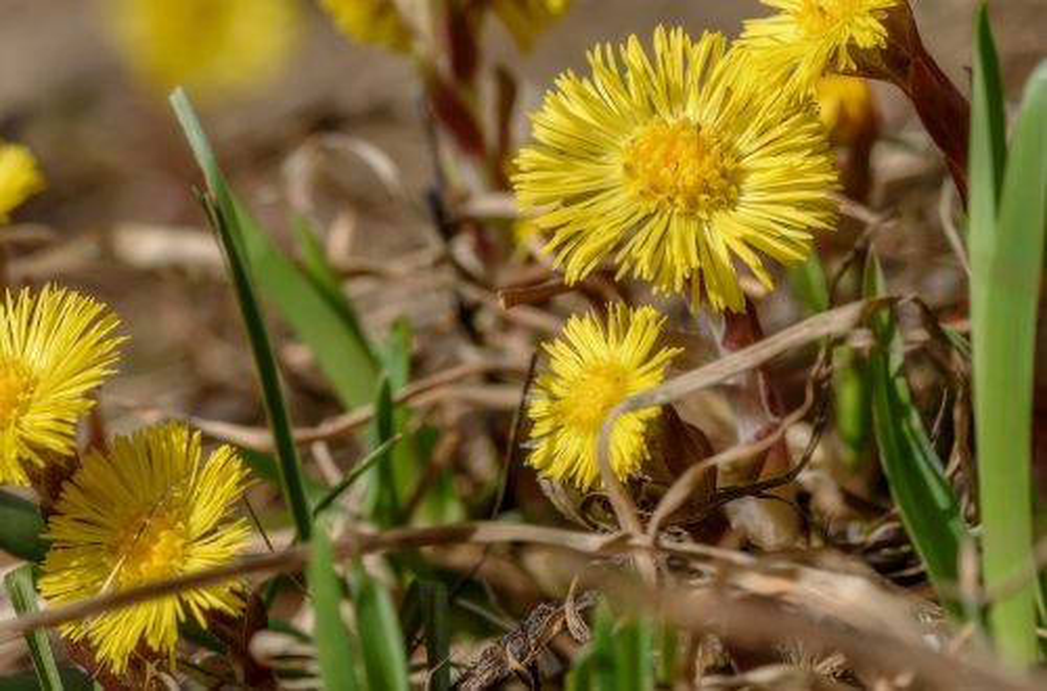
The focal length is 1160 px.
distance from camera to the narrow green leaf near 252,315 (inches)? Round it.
4 inches.
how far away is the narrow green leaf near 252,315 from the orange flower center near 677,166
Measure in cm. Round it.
4 centimetres.
